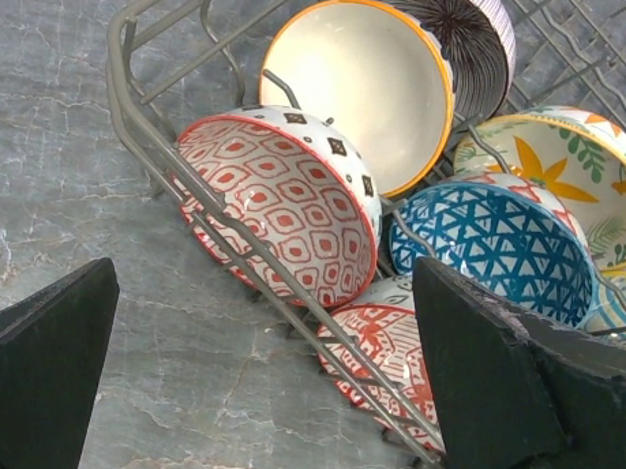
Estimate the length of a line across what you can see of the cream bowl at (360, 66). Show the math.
Real span ≈ 10.6 cm
Edge pixels: (304, 10), (442, 150)
Span in pixels = √((442 - 304)² + (150 - 10)²) = 197 px
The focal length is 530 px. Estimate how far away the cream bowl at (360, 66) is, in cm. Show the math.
Distance from the camera = focal length × real span / span in pixels = 530 × 10.6 / 197 = 28.5 cm
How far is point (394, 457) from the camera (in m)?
0.324
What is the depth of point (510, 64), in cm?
27.7
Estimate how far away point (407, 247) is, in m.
0.311
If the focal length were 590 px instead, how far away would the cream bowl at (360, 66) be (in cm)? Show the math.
Distance from the camera = focal length × real span / span in pixels = 590 × 10.6 / 197 = 31.7 cm
